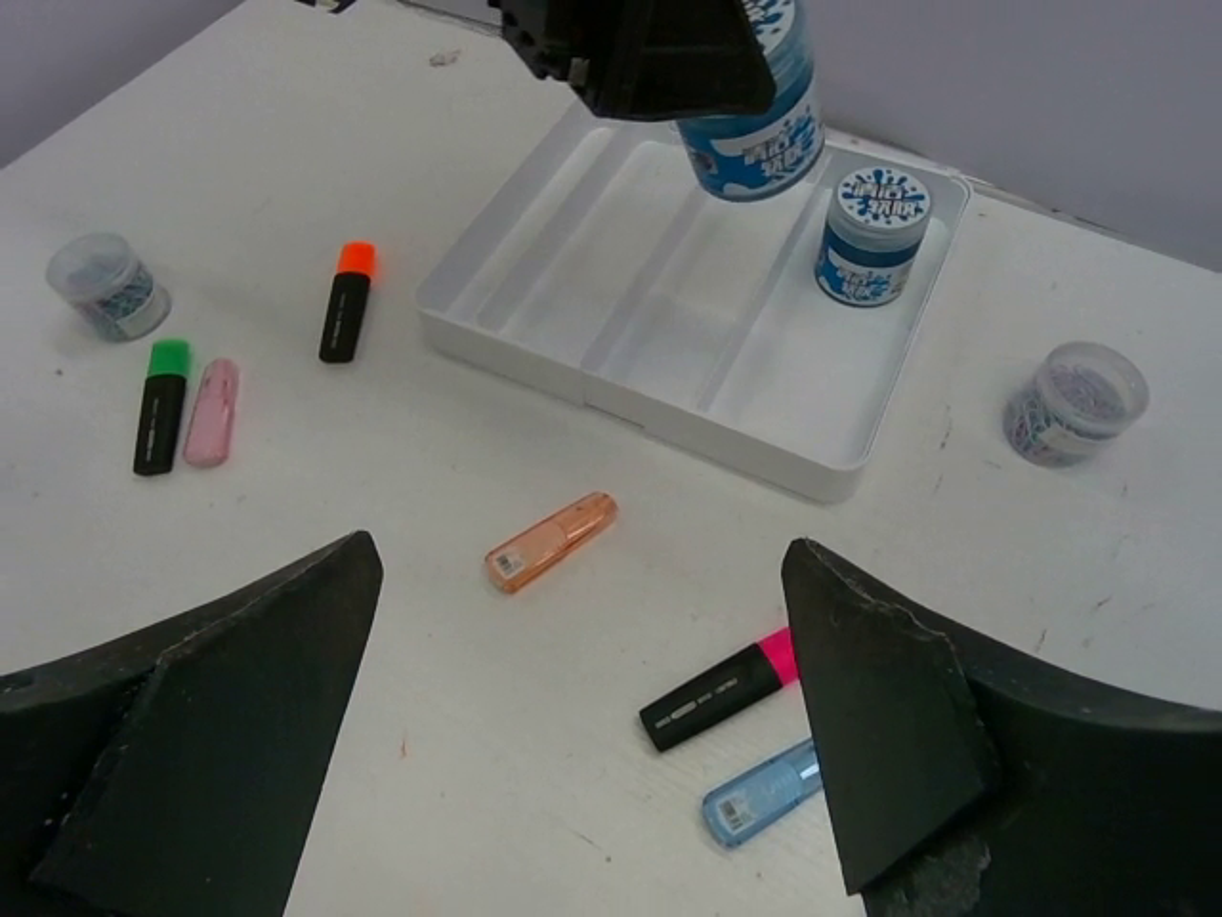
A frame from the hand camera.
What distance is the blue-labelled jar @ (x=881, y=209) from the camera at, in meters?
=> ~0.470 meters
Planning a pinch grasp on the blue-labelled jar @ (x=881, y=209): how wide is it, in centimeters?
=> ~6.0 centimeters
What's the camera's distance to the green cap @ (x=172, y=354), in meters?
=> ~0.525 meters
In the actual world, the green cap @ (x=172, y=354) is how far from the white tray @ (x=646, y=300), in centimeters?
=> ~33.8 centimeters
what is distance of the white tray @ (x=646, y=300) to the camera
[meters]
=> ~0.534 meters
